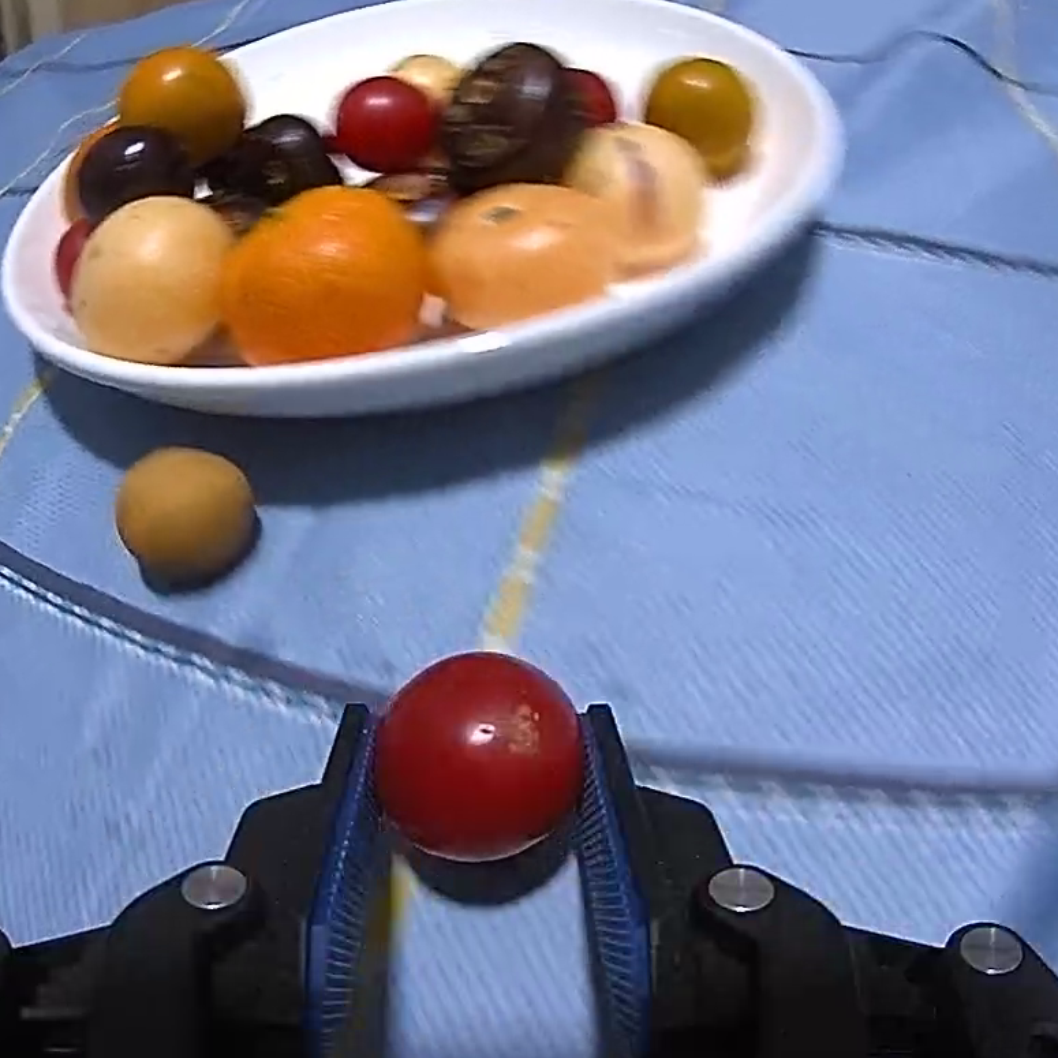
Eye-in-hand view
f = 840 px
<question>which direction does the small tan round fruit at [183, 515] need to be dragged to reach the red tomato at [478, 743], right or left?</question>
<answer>right</answer>
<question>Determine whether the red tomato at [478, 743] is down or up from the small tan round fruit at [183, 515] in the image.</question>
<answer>down</answer>
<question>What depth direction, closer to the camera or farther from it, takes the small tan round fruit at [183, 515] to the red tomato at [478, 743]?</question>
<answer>closer</answer>
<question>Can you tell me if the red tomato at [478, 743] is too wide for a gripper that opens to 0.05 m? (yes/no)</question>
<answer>No.</answer>
